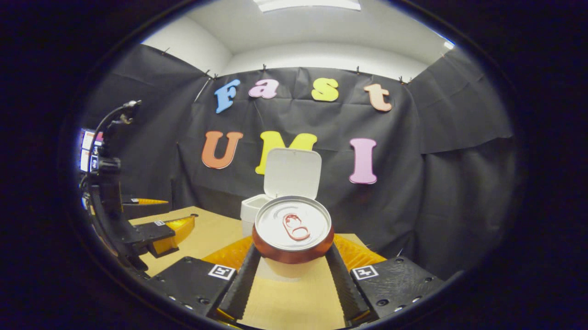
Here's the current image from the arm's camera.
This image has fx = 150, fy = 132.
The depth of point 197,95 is 905 millimeters.
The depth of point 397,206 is 741 millimeters.
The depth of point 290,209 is 110 millimeters.
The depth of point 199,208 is 913 millimeters.
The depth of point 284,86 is 936 millimeters.
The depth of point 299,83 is 918 millimeters.
